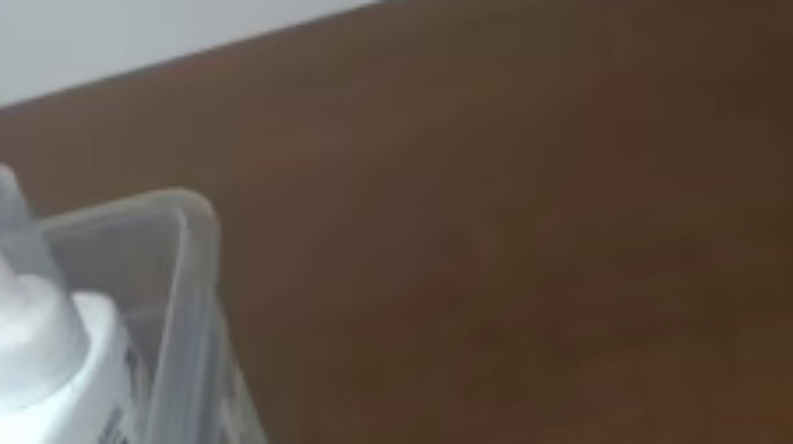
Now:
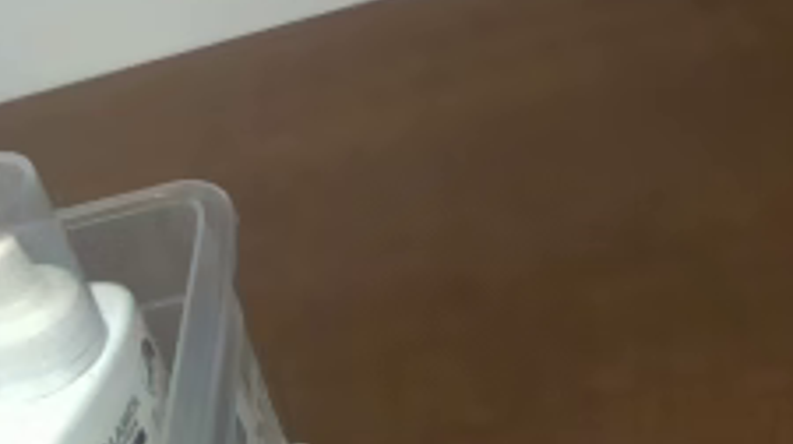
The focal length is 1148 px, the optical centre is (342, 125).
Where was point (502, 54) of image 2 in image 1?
[488, 61]
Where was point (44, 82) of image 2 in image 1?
[31, 90]
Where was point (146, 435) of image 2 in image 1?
out of view
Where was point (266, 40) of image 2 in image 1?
[253, 47]
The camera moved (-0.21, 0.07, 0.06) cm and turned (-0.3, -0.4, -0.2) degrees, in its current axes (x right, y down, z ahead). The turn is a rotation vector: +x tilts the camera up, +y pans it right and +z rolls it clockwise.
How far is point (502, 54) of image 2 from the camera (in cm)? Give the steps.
Match in image 1: (488, 61)
Lens distortion: small
Corrected for the turn = (488, 61) rotated by (0.3, 0.4, 0.2) degrees = (496, 55)
Disparity in x = 496 - 502 = -6 px, too small to triangulate
Depth by eye ≈ 53.4 cm
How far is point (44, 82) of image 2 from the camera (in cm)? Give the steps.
Match in image 1: (31, 90)
Lens distortion: small
Corrected for the turn = (31, 90) rotated by (0.3, 0.4, 0.2) degrees = (40, 83)
Disparity in x = 40 - 44 = -4 px, too small to triangulate
Depth by eye ≈ 66.4 cm
